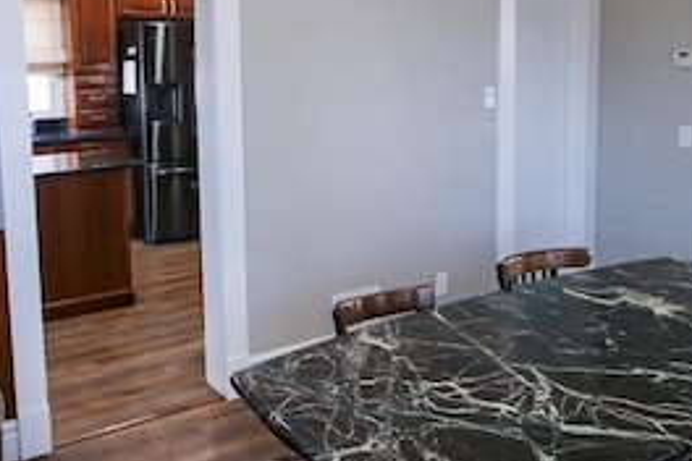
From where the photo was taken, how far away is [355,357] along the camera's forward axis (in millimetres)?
2288

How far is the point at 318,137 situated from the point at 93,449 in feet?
5.54

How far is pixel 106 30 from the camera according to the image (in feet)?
22.0

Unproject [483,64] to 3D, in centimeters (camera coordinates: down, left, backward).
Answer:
(-91, -74, -439)

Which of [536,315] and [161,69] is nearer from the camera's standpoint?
[536,315]

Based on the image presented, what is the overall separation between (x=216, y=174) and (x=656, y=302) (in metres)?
1.88

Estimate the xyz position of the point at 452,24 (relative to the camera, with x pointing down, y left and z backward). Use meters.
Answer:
(-1.10, -0.56, -4.24)

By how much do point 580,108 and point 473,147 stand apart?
878mm

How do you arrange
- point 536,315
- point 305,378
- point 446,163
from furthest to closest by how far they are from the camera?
point 446,163 > point 536,315 > point 305,378

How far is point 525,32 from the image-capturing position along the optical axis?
15.1ft

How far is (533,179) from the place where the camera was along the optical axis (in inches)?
190

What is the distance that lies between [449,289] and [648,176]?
1344 millimetres

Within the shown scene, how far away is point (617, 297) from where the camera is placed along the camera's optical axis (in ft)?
9.26

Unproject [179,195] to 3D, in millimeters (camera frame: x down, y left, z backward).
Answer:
(-308, 1383, -6668)

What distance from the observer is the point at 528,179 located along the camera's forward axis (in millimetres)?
4803

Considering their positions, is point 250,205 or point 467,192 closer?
point 250,205

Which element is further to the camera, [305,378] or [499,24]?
[499,24]

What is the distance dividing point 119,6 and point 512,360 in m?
5.55

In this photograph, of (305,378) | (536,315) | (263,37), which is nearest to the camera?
(305,378)

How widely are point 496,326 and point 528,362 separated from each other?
0.93 ft

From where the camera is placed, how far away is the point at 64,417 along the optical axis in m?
3.62

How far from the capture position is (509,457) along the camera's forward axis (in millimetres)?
1776

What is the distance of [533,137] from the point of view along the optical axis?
479 cm
